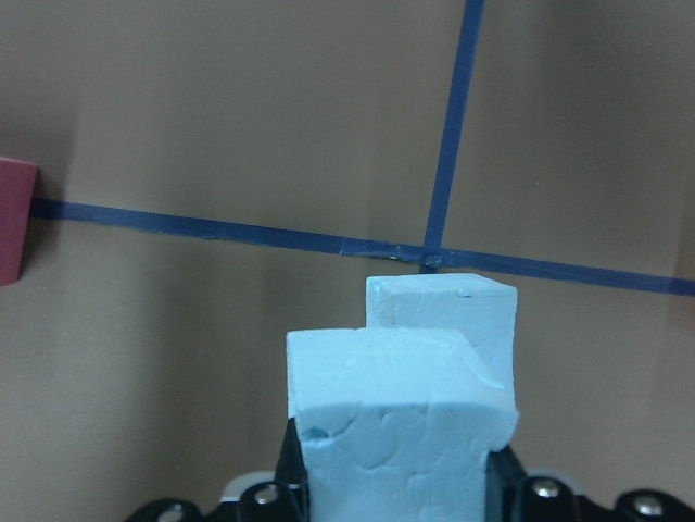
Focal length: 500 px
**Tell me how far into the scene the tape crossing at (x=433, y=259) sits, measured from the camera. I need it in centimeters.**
about 27.0 cm

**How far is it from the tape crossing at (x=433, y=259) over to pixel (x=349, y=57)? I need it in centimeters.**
about 11.3 cm

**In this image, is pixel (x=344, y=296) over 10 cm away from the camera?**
yes

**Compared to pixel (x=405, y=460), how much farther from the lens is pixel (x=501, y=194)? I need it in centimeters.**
about 13.0 cm

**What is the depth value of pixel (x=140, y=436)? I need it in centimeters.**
about 26.6 cm

